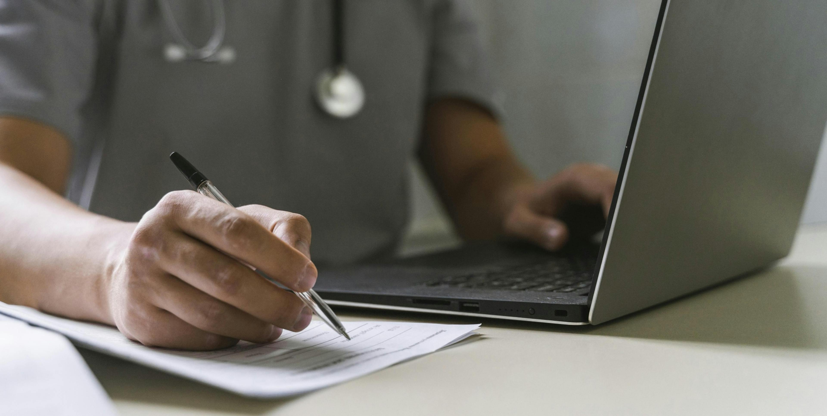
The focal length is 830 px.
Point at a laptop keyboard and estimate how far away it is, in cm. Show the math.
Location: (528, 276)
Endpoints: (426, 284), (591, 273)
Size in pixels = √((591 − 426)² + (284 − 273)²) = 165 px
Actual size ≈ 9.6 cm
Depth = focal length × actual size ÷ size in pixels = 830 × 9.6 ÷ 165 = 48.3 cm
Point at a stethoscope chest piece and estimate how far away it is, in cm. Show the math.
Location: (340, 92)
Endpoints: (322, 71), (356, 113)
Size in pixels = √((356 − 322)² + (113 − 71)²) = 54 px
Actual size ≈ 5.1 cm
Depth = focal length × actual size ÷ size in pixels = 830 × 5.1 ÷ 54 = 78.4 cm
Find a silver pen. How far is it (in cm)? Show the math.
Location: (217, 196)
Endpoints: (173, 153), (350, 338)
Size in pixels = √((350 − 173)² + (338 − 153)²) = 256 px
Actual size ≈ 12.0 cm
Depth = focal length × actual size ÷ size in pixels = 830 × 12.0 ÷ 256 = 38.9 cm
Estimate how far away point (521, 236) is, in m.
0.68
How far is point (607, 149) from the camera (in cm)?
115.0
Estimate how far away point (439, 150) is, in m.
0.95
